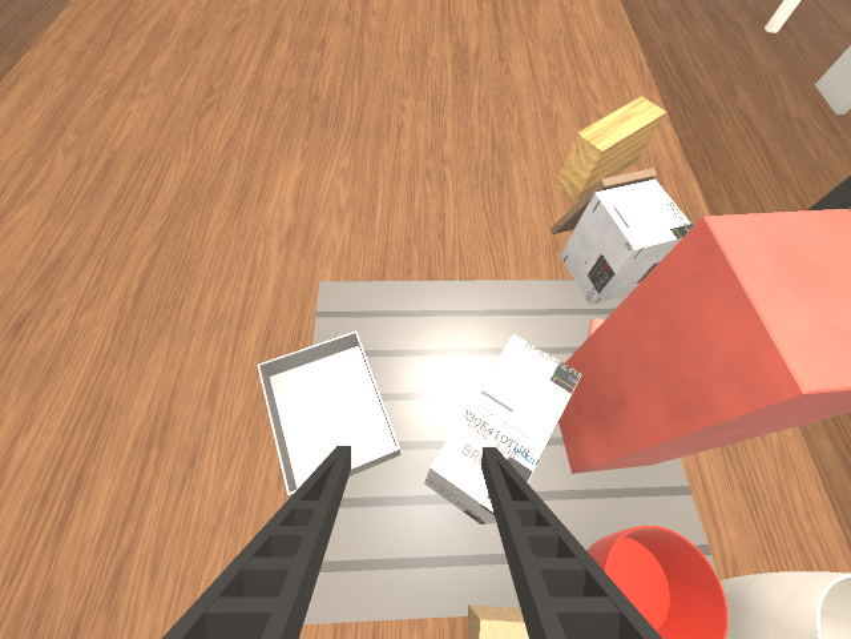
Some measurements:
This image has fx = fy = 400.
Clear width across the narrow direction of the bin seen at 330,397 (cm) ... 8
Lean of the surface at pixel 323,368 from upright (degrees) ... 90
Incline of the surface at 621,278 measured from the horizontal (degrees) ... 90
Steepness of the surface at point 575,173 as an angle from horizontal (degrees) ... 90
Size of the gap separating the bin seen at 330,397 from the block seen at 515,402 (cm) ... 3
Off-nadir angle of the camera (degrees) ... 28
